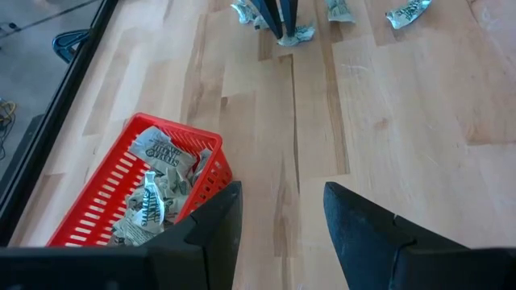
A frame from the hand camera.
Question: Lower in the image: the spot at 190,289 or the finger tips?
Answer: the spot at 190,289

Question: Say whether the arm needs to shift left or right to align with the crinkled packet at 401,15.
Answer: right

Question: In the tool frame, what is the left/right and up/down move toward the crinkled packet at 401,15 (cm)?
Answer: right by 13.3 centimeters, then up by 9.2 centimeters

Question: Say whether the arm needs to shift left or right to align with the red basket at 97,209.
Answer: left

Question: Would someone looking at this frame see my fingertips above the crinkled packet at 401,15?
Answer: no

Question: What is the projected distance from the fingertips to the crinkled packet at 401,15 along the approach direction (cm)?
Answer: 19.8 centimeters

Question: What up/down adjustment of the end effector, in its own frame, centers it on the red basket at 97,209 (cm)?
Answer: down by 8.1 centimeters

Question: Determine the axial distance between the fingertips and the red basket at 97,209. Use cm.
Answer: 10.9 centimeters

